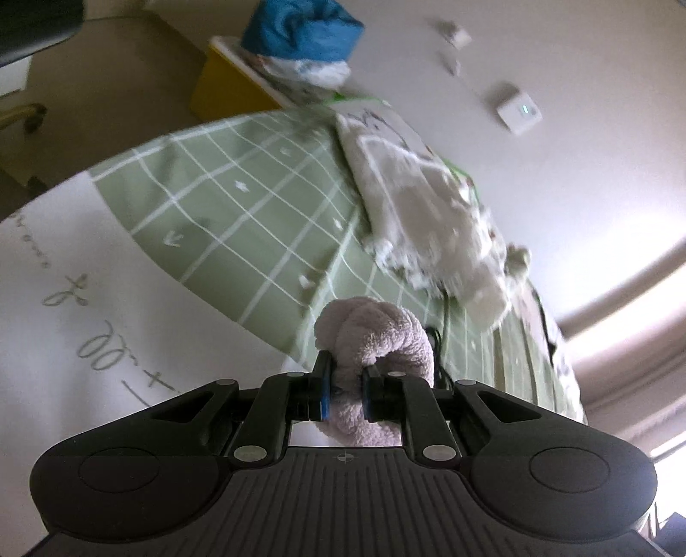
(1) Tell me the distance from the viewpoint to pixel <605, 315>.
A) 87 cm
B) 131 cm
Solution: B) 131 cm
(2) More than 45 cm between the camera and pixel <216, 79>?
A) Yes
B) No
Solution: A) Yes
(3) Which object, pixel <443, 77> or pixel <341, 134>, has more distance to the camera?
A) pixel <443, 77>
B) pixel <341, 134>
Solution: A) pixel <443, 77>
